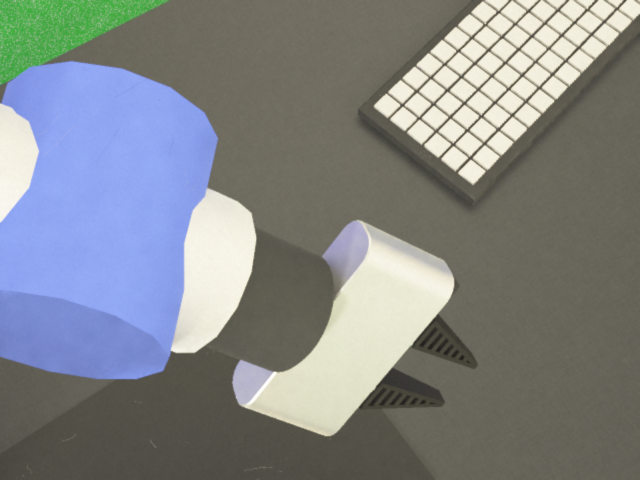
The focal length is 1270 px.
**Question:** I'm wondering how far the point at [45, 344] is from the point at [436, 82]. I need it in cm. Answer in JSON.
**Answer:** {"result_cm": 60.6}

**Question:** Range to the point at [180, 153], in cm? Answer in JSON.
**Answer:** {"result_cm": 57.8}

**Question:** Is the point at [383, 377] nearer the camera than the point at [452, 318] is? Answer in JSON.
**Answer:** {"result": true}

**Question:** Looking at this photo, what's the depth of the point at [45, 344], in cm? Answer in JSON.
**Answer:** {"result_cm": 58.1}

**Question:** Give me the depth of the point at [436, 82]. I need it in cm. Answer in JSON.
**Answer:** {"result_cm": 111.1}

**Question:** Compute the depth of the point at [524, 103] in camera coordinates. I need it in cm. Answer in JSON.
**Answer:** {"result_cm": 110.5}

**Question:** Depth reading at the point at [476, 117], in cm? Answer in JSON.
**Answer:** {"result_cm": 109.4}

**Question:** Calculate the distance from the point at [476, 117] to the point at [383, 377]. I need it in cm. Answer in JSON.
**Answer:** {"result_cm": 44.7}

